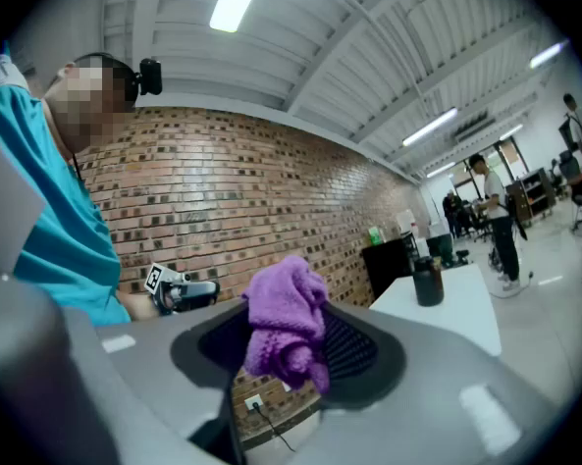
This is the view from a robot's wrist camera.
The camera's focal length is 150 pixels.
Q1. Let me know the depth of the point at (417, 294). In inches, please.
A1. Around 21.9 inches.

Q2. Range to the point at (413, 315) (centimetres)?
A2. Looks like 49.6 centimetres.

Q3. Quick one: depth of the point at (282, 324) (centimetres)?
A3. The depth is 8.8 centimetres.

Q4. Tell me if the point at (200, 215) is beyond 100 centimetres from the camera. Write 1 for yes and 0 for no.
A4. 0

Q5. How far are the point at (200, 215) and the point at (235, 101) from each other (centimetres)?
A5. 127.8 centimetres

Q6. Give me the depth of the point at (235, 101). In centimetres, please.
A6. The camera is 112.5 centimetres from the point at (235, 101).

